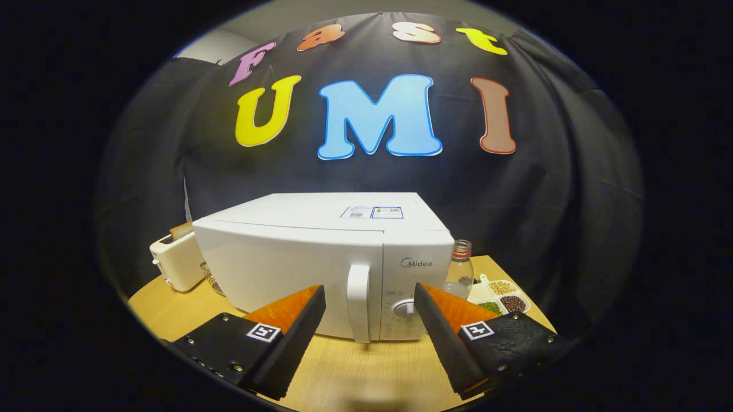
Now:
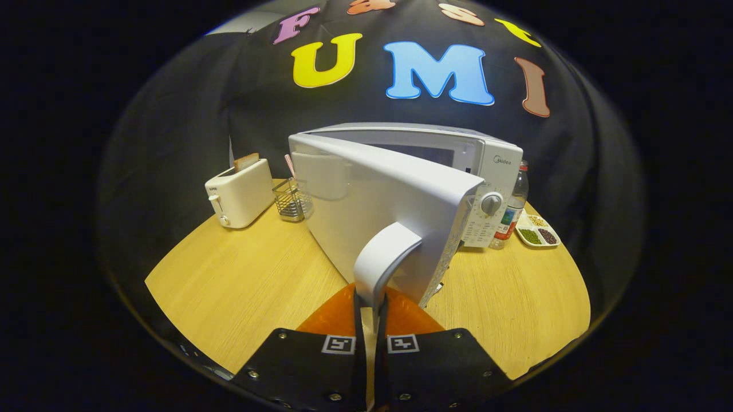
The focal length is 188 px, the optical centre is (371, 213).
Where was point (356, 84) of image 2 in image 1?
[290, 142]
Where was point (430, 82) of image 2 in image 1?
[365, 133]
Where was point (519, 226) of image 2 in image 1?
[474, 302]
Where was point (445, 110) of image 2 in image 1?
[385, 167]
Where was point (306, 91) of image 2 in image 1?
[245, 149]
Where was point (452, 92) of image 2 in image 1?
[390, 145]
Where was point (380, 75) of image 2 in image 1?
[314, 129]
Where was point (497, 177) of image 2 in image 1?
[410, 282]
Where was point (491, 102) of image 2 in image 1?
[438, 149]
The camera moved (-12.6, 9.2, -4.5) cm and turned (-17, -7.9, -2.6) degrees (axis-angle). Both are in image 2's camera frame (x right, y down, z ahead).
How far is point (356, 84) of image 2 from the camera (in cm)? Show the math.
Match in image 1: (290, 142)
Lens distortion: too large to triangulate
Depth ≈ 49.2 cm
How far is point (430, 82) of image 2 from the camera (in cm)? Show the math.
Match in image 1: (365, 133)
Lens distortion: too large to triangulate
Depth ≈ 41.8 cm
